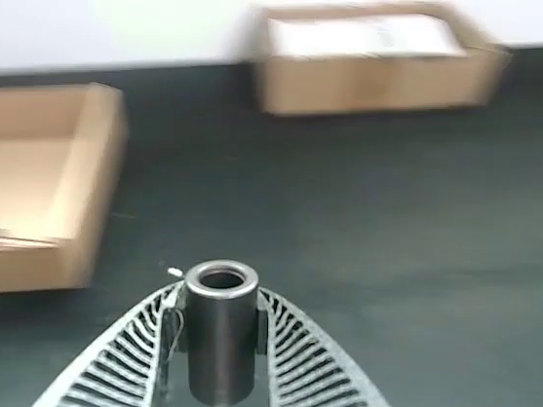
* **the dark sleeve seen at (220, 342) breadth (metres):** 0.02
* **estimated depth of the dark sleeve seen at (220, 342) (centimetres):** 12
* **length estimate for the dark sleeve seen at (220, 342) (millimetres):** 42
